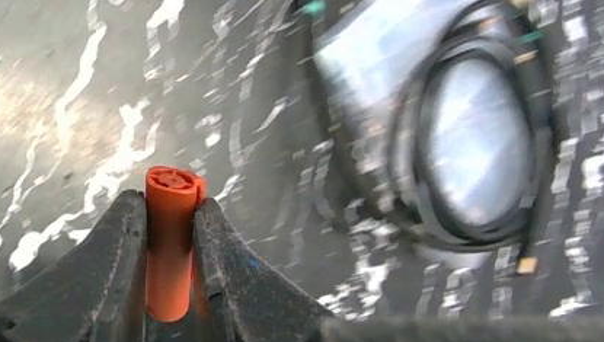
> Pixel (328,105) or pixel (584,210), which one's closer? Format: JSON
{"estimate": "pixel (328,105)"}
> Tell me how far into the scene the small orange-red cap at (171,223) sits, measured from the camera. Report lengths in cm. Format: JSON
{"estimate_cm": 14.2}
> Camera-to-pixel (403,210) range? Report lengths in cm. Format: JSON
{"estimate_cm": 45.2}
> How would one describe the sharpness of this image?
The gripper and the object it holds are fairly sharp, while the background shows motion blur.
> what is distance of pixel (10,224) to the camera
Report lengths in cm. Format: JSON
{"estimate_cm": 31.0}
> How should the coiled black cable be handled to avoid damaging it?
Lift gently, without sharp bends
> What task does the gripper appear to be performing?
Holding an orange cylindrical object
